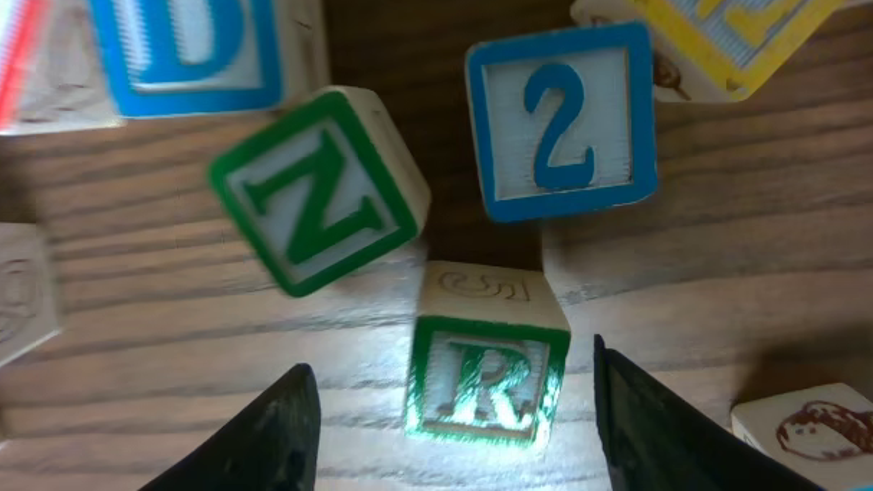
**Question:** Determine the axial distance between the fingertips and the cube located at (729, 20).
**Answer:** 0.8 cm.

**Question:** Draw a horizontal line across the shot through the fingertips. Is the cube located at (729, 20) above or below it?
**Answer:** Above.

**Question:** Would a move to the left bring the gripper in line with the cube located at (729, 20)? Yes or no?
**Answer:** No.

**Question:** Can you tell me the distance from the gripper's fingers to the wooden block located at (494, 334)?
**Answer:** 1.9 cm.

